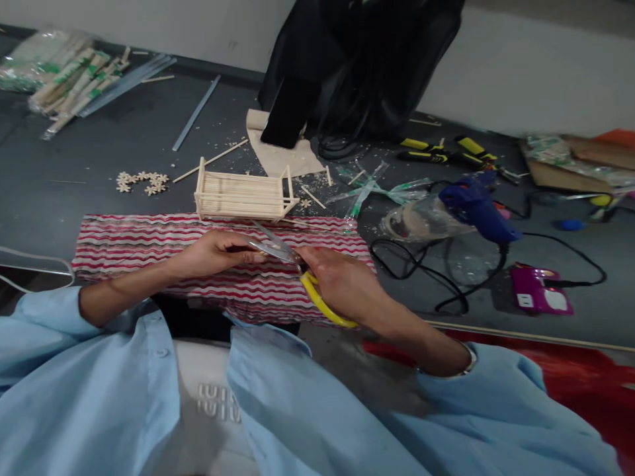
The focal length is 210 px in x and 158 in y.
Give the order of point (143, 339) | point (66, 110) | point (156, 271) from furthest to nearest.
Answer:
point (66, 110) → point (156, 271) → point (143, 339)

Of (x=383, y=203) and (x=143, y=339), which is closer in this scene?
(x=143, y=339)

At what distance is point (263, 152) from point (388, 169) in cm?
26.9

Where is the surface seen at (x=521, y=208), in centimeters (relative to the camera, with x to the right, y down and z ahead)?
(41.1, -8.6, 65.6)

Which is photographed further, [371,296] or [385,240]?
[385,240]

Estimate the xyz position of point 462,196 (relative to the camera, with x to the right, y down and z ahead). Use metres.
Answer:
(0.158, -0.066, 0.332)

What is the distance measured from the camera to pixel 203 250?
0.220 metres

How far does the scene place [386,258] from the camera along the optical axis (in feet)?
1.425

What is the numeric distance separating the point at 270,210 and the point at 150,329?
0.259 meters

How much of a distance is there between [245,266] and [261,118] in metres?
0.380

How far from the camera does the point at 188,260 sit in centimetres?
21.4

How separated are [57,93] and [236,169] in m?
0.358

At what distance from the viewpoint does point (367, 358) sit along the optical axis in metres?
1.154

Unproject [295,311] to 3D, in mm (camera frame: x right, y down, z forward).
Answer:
(-35, 144, 323)

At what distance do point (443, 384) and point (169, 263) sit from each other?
345mm

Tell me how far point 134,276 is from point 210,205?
16.2 centimetres

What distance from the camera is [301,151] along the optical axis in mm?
432

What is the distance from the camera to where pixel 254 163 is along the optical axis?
0.380m

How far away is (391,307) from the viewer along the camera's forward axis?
0.908 ft

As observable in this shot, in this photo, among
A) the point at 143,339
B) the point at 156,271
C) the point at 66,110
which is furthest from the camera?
the point at 66,110

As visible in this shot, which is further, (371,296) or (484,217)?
(484,217)

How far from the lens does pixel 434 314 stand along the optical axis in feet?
1.443

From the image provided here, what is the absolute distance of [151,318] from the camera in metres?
0.215
